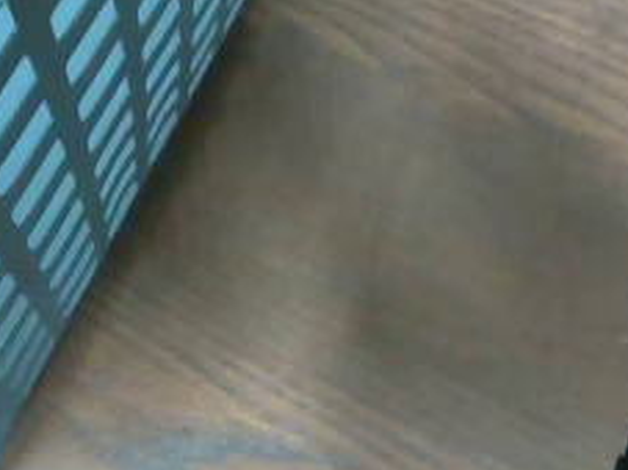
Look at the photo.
Q1. The surface at (x=479, y=346) is how far from the camera?
a: 275 mm
b: 404 mm
c: 187 mm
A1. b

Q2. How far is the surface at (x=197, y=111) from where the picture was taken?
a: 650 mm
b: 436 mm
c: 969 mm
d: 293 mm
A2. b

Q3. what depth is the surface at (x=145, y=17) at
a: 261 mm
b: 401 mm
A3. a

